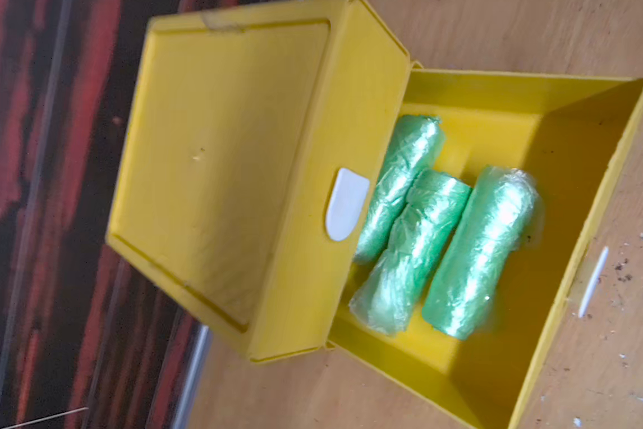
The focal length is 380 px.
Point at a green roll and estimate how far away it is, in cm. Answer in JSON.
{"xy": [384, 301], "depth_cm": 26.1}
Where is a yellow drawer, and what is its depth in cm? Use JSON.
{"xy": [276, 90], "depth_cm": 20.4}
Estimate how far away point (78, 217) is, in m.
0.410
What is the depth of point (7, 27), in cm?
31.6
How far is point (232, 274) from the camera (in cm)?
21.8
